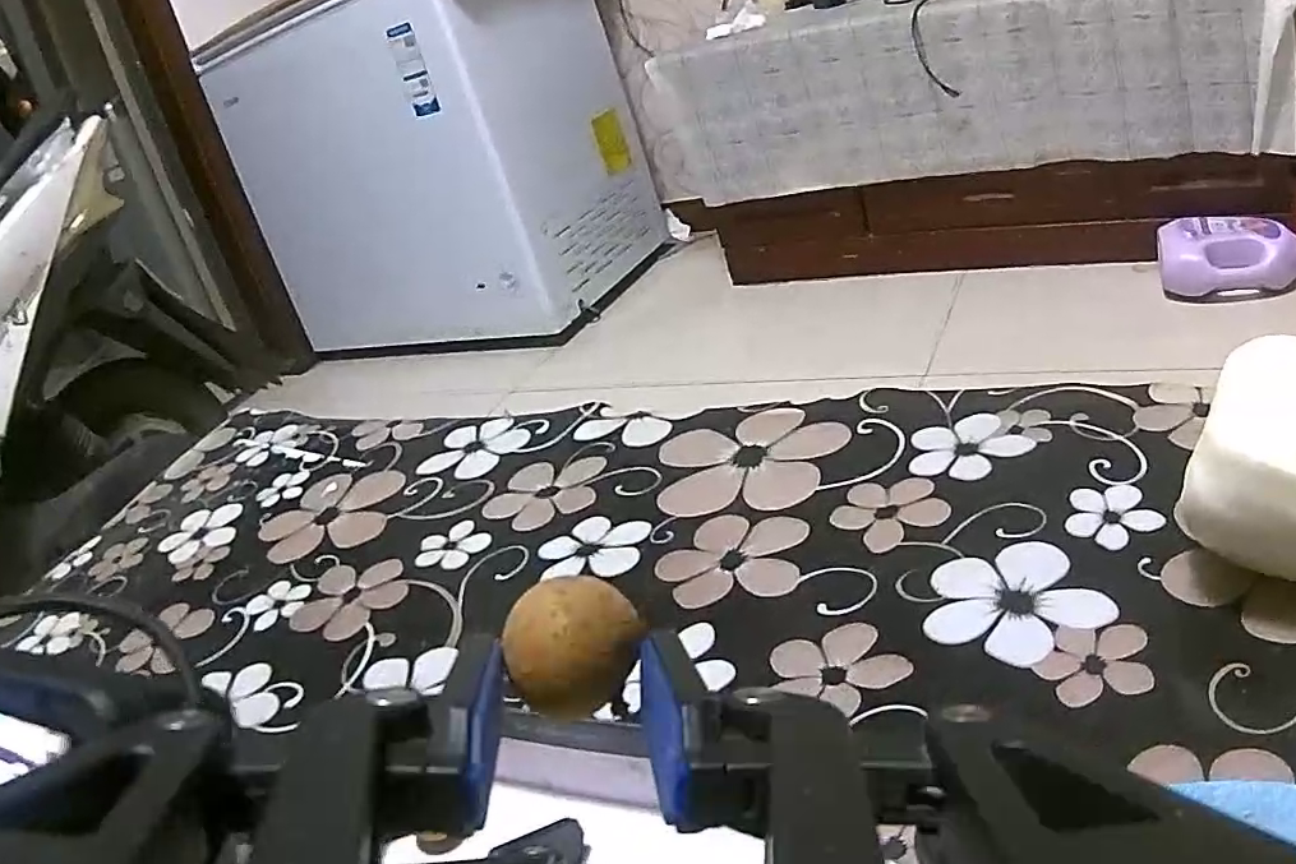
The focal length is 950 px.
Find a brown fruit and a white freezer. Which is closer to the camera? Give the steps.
Brown fruit: pixel (573, 633), depth ~ 13.1 cm
White freezer: pixel (432, 138), depth ~ 186.8 cm
Comparison: 13.1 < 186.8
Closer: brown fruit
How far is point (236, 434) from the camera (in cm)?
78.7
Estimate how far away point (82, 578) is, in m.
0.635
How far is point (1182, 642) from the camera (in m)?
0.281
